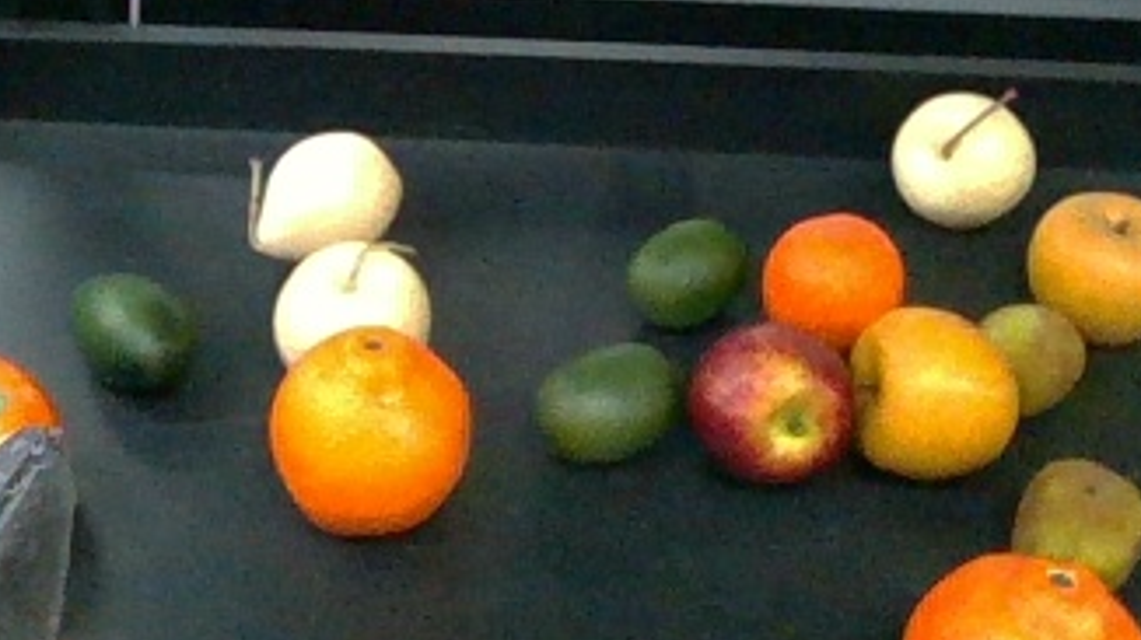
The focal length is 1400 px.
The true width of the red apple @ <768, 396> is 8.1 cm.
